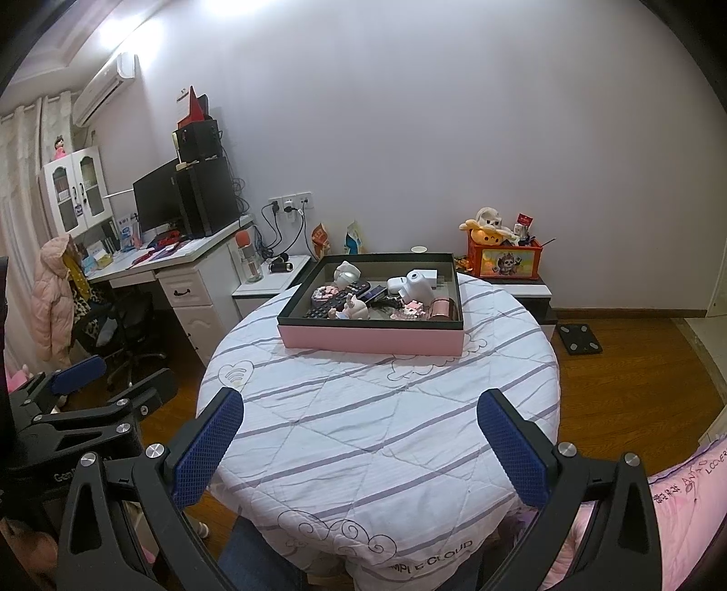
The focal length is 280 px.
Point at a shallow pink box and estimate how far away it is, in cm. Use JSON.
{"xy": [380, 333], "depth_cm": 39.0}
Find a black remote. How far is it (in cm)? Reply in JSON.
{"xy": [359, 288], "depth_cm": 49.7}
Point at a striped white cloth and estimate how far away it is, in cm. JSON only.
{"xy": [364, 458], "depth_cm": 27.1}
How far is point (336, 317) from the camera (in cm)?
44.2
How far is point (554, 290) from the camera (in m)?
1.33
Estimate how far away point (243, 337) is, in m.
0.48
